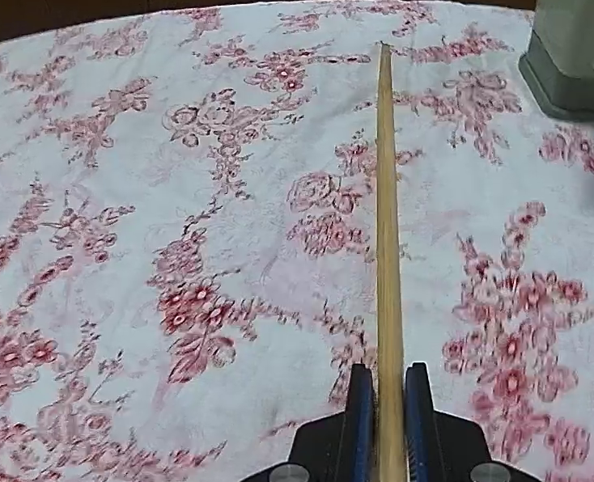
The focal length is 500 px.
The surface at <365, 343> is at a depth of 140 millimeters.
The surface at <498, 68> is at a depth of 233 millimeters.
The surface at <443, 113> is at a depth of 209 millimeters.
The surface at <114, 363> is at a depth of 143 millimeters.
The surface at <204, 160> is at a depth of 201 millimeters.
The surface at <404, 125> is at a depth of 205 millimeters.
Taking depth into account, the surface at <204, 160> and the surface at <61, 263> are 71 millimeters apart.
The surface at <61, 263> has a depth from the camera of 172 millimeters.
